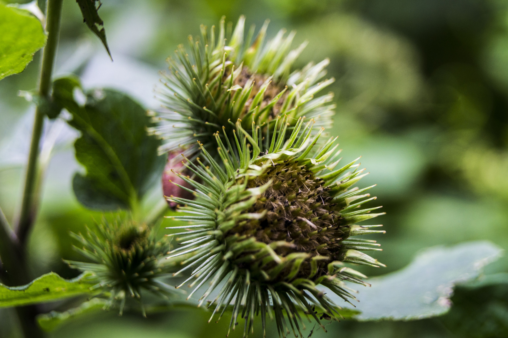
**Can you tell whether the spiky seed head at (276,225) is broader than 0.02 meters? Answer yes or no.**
Yes

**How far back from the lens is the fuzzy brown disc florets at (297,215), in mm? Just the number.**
82

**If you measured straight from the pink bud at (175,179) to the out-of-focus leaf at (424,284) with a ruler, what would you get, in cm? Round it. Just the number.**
5

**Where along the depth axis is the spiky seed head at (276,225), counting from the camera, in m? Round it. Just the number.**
0.08

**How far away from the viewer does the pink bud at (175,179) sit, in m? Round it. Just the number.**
0.09

